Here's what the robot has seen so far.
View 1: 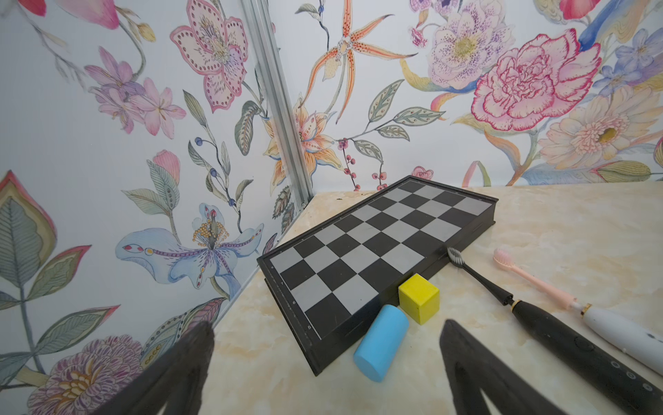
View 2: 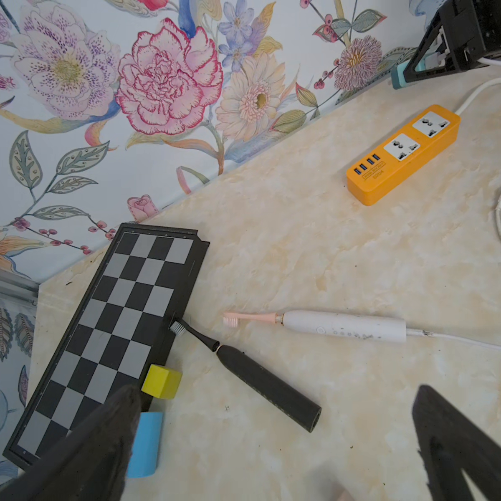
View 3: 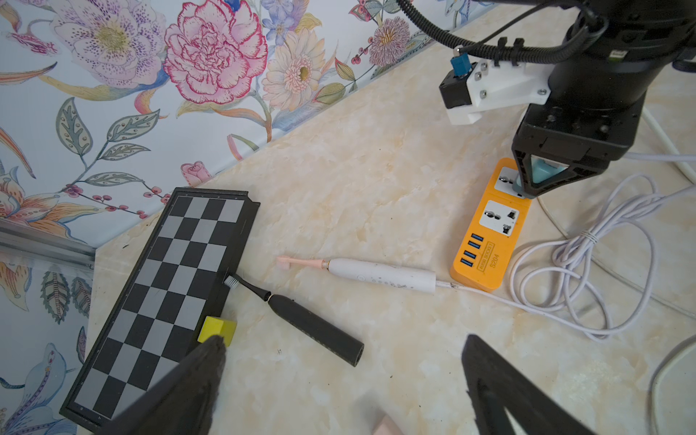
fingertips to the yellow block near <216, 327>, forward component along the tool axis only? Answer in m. 0.155 metres
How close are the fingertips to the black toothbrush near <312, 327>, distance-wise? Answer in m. 0.214 metres
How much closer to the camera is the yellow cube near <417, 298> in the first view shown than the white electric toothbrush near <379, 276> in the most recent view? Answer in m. 0.072 metres
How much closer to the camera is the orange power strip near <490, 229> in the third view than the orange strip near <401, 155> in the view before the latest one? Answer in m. 0.091 metres
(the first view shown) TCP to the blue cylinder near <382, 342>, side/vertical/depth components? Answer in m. Right by 0.047 metres, down by 0.108 metres, forward by 0.068 metres
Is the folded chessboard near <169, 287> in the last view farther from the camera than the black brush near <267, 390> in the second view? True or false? True
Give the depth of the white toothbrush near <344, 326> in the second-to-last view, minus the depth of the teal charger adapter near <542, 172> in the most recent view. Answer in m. 0.084 metres
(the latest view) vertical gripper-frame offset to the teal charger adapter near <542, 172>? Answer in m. Up by 0.017 metres
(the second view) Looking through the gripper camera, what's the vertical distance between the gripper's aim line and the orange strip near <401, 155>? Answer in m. Up by 0.018 metres
